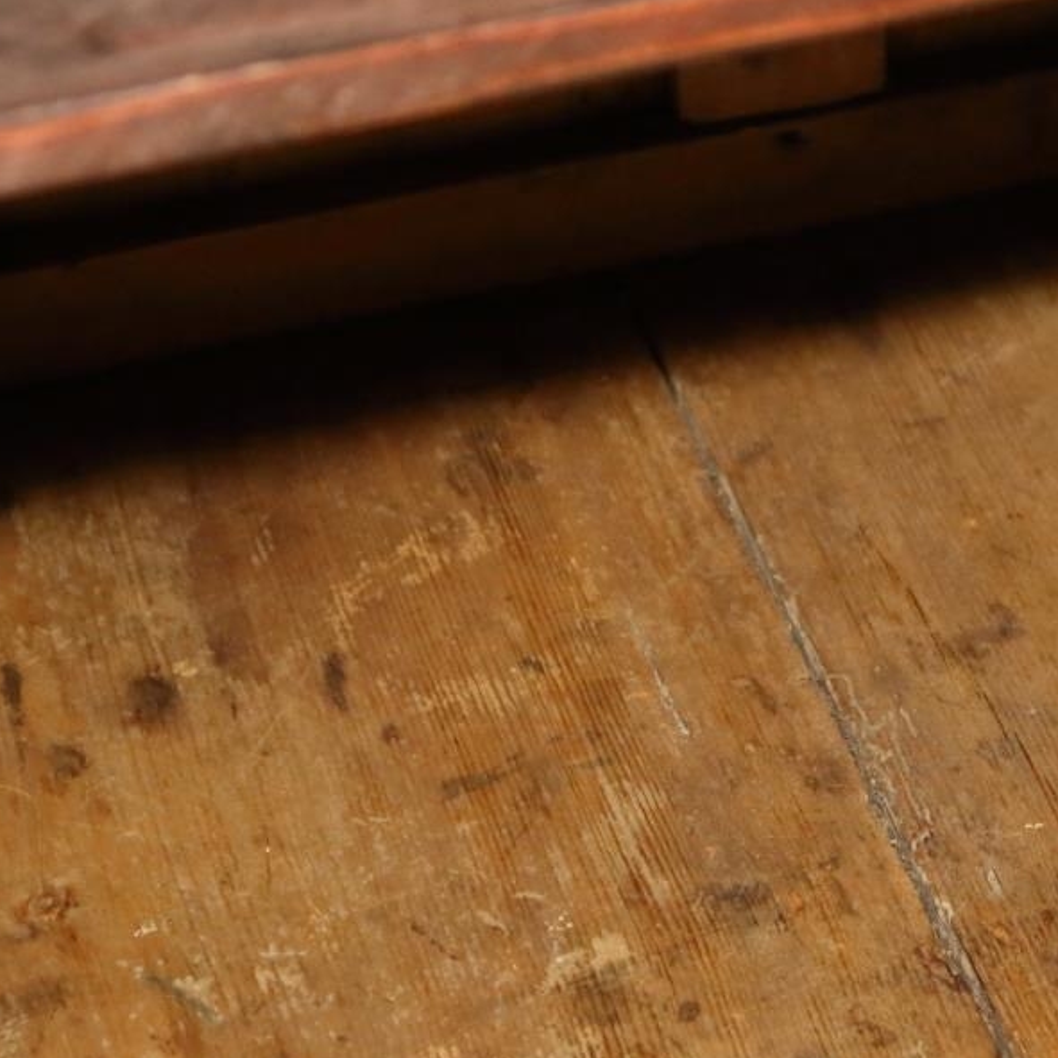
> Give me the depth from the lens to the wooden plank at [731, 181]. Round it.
About 6 ft
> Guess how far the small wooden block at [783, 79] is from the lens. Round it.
About 6 ft
